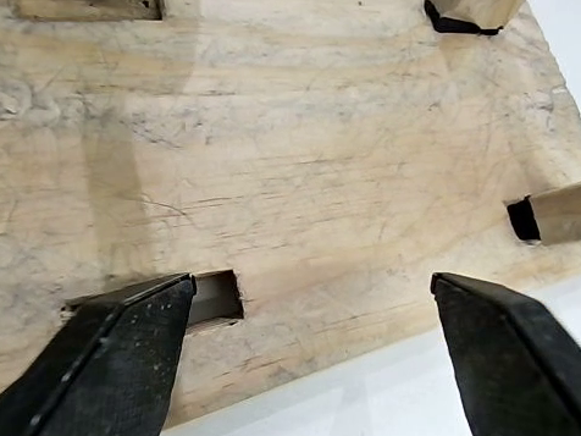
The real-world distance between the surface at (x=549, y=334) and the surface at (x=380, y=58) is approximately 12.2 centimeters.
The real-world distance between the surface at (x=535, y=305) and the surface at (x=68, y=282) is approximately 10.6 centimeters.
The real-world distance between the surface at (x=72, y=127) and the surface at (x=337, y=428) is approximately 11.7 centimeters.
In the comparison between the surface at (x=380, y=58) and the surface at (x=72, y=127), the closer to the camera is the surface at (x=72, y=127).
The camera is separated from the surface at (x=233, y=233) by 11.1 centimeters.
The depth at the surface at (x=337, y=428) is 11.0 centimeters.
